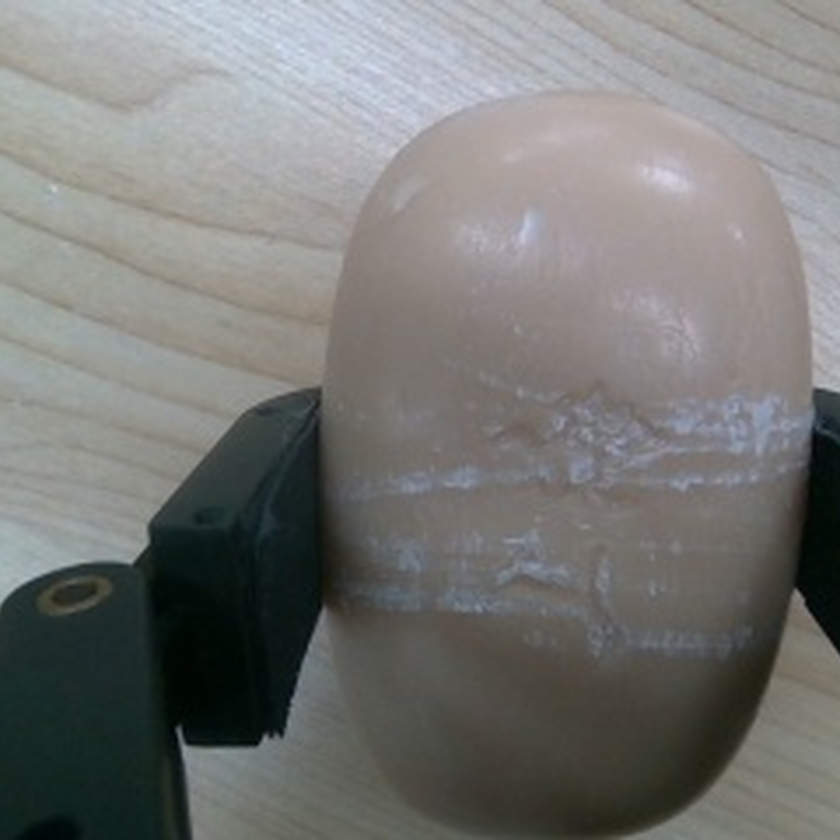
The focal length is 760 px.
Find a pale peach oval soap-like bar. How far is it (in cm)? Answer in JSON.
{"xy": [568, 411], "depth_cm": 7.8}
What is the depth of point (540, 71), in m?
0.128
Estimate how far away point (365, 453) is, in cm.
8.3
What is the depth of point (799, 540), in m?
0.088
